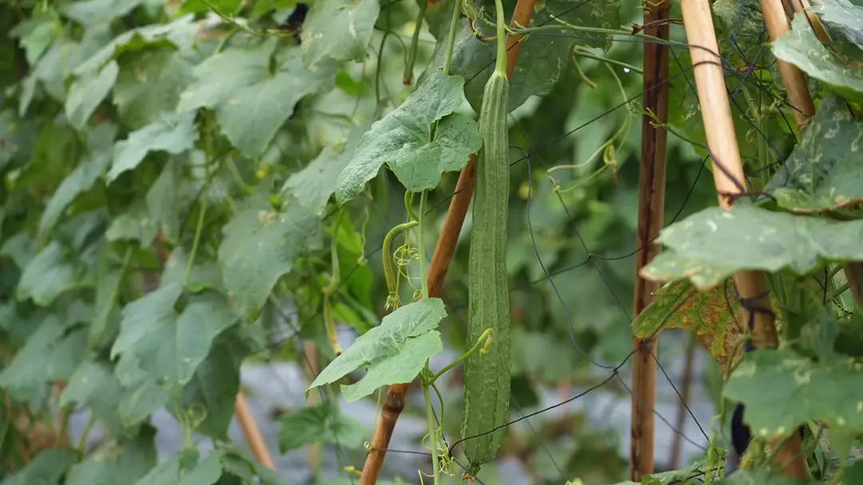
The breadth of the ridged green gourd at x=489, y=284 is about four centimetres.
The real-world length of the green leaf at x=255, y=92 comes to approximately twenty centimetres.
Measured along its longest side, the ridged green gourd at x=489, y=284 is about thirty-eight centimetres.
Of the green leaf at x=255, y=92 and the ridged green gourd at x=489, y=284, nearest the camera position is the ridged green gourd.
